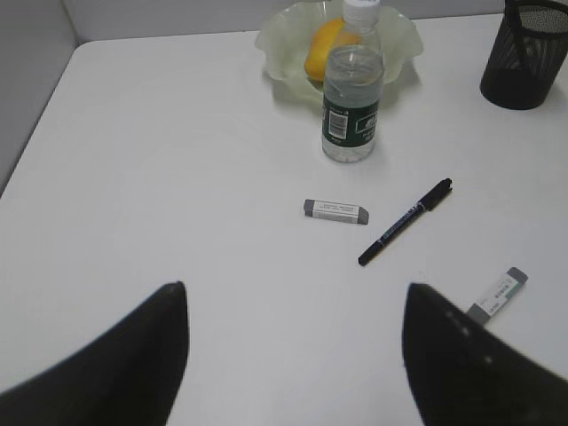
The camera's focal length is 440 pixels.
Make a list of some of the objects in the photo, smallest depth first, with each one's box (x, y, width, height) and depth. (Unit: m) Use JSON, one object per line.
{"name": "clear water bottle", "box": [322, 0, 62, 162], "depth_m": 0.408}
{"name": "black marker pen", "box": [359, 178, 93, 88], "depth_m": 0.438}
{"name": "black mesh pen holder", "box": [480, 0, 88, 110], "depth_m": 0.483}
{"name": "pale green bowl", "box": [255, 0, 168, 102], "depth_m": 0.608}

